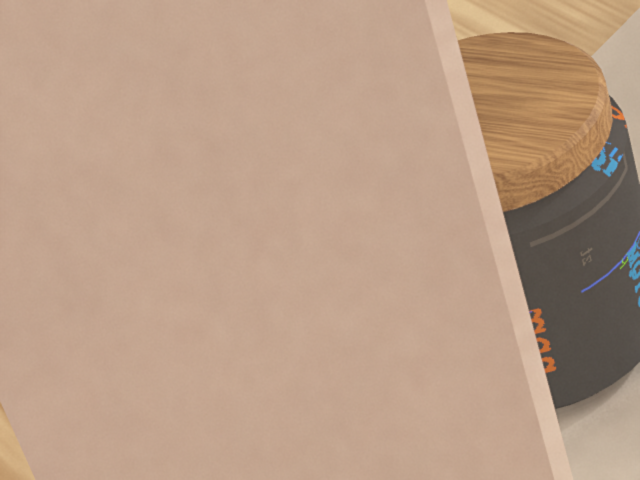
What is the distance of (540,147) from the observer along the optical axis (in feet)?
2.55

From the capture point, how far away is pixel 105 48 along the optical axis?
60.8 centimetres

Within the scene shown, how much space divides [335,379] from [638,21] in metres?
0.40

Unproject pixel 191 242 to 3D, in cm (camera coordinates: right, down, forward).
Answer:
(-3.3, 0.1, 64.1)

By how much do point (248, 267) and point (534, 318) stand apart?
7.54 inches

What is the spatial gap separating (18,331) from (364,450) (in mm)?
138

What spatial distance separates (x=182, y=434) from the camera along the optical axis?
71.4 centimetres

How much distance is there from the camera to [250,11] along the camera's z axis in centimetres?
55.8

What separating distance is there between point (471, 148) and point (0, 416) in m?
0.41

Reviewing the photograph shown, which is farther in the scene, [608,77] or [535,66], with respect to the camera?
[608,77]

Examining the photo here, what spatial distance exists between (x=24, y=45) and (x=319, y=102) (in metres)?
0.10

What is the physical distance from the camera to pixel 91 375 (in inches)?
28.64

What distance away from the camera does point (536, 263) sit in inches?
30.97

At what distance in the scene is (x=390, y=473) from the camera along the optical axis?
65.0 centimetres

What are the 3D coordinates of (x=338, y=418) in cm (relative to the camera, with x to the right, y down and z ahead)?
(0.5, 4.7, 64.9)

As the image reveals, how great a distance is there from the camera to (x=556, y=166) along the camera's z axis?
0.77 metres

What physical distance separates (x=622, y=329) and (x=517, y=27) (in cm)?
23.8

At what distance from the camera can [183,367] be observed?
2.255 ft

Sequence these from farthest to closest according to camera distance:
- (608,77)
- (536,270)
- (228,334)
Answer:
(608,77), (536,270), (228,334)

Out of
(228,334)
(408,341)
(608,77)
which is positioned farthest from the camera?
(608,77)

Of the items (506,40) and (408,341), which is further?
(506,40)

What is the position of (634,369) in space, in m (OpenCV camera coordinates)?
(0.106, 0.044, 0.837)
